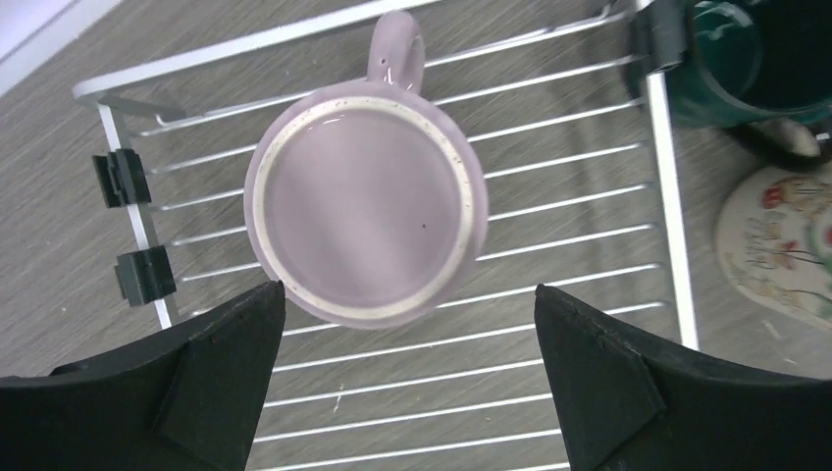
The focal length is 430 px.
How deep is the mug @ (365, 195) relative to the fingertips, in the gripper's pointing direction?
4.0 centimetres
The mug @ (365, 195), relative to the gripper: left side or right side?
left
